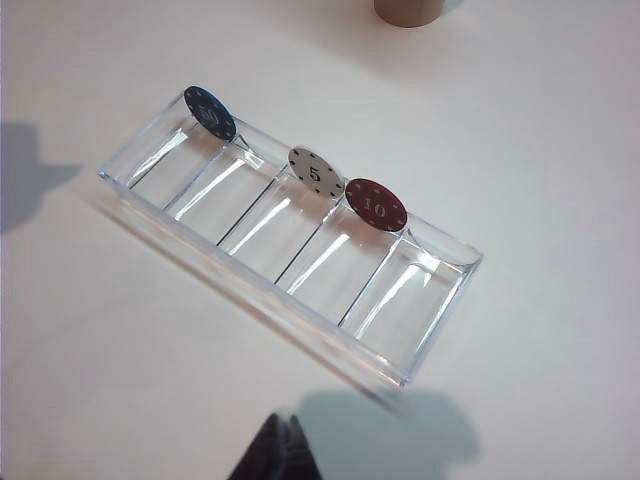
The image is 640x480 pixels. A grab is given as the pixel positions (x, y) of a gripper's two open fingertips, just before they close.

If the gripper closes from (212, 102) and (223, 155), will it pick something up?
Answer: Yes

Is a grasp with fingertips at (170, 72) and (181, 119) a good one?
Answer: No

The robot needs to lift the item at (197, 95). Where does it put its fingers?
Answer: [[170, 100], [263, 157]]

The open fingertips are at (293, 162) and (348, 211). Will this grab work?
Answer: No

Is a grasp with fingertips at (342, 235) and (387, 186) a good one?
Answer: Yes

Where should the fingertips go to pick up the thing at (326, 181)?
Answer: [[330, 229], [364, 173]]

